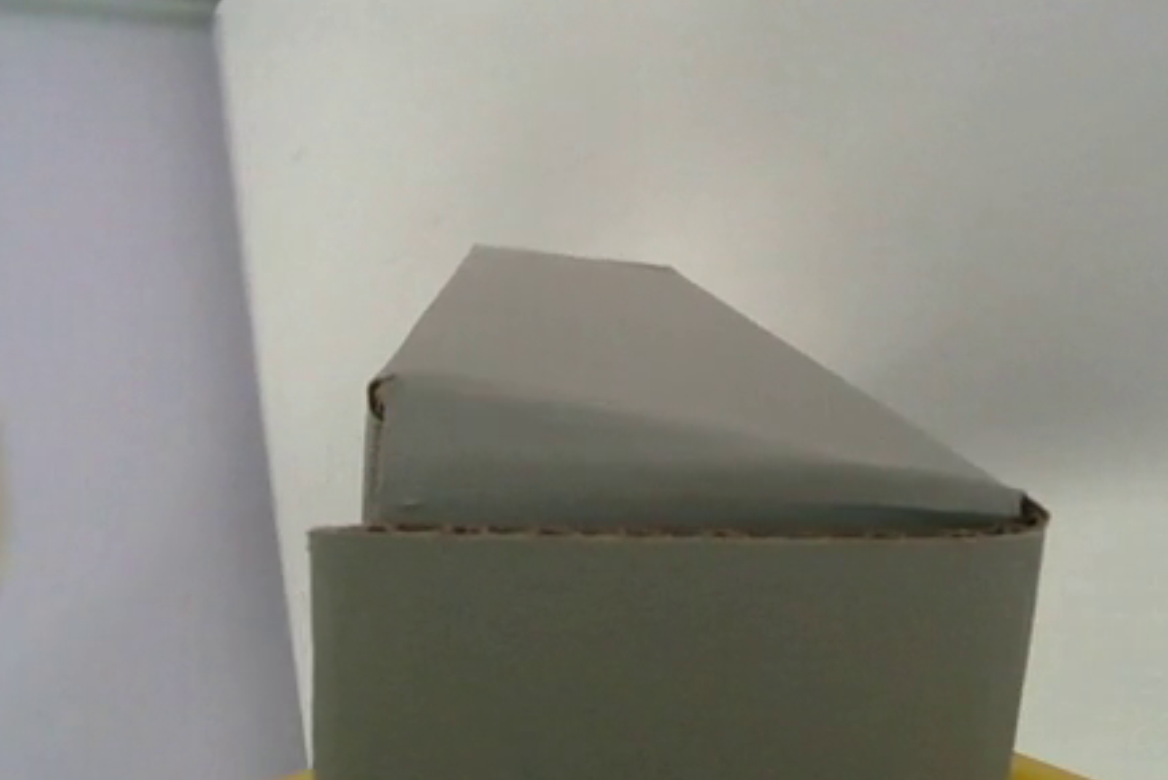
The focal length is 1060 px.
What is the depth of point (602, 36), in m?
0.34
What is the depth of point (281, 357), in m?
0.68
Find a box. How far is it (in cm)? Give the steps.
Location: (673, 619)
Opposite edges: (314, 647), (1026, 647)
Size in pixels = 1026 − 314 = 712 px
True size ≈ 4.0 cm
Depth = focal length × true size / size in pixels = 1060 × 4.0 / 712 = 6.0 cm
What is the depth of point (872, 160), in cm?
24.8
